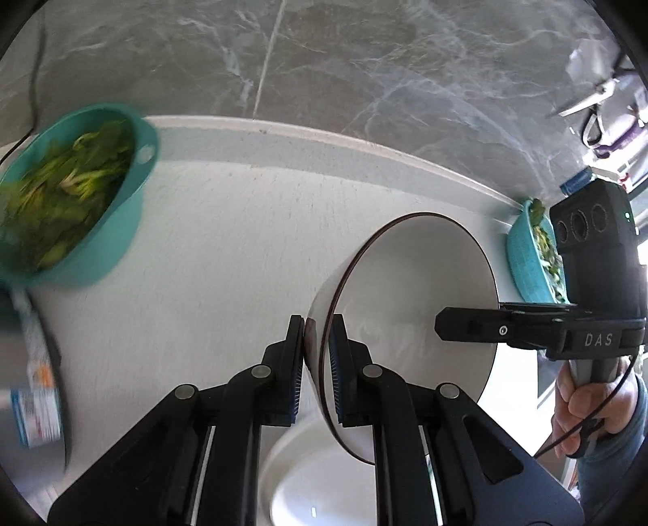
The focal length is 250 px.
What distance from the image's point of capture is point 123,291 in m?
0.213

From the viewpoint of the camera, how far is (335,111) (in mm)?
237

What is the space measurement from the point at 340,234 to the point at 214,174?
0.607ft

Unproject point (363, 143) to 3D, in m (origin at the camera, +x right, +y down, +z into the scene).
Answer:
(0.058, -0.145, 0.281)

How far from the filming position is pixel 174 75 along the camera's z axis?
0.526ft

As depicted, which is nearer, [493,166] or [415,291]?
[415,291]

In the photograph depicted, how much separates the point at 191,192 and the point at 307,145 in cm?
15.3

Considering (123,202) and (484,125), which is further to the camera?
(484,125)

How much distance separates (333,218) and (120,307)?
0.284 m

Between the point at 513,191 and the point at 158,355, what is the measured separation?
62.5cm

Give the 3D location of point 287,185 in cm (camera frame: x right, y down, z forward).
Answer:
(-4.0, -10.2, 32.6)

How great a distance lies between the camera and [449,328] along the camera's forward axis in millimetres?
150

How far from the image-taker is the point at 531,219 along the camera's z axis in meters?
0.391

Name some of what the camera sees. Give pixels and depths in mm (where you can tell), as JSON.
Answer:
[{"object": "white bowl", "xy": [409, 308]}, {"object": "white dish", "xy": [324, 478]}, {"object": "packet", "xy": [37, 372]}, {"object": "speckled white counter", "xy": [227, 251], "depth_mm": 269}]

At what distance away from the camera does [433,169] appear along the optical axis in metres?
0.326

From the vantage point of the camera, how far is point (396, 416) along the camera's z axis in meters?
0.054

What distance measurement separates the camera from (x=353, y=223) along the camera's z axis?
33.9cm
